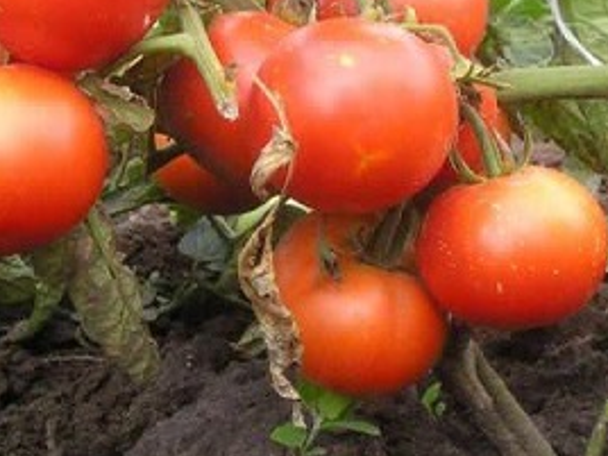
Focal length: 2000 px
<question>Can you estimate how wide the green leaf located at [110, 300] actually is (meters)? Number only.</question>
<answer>0.024</answer>
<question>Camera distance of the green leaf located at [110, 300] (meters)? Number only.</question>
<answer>0.726</answer>
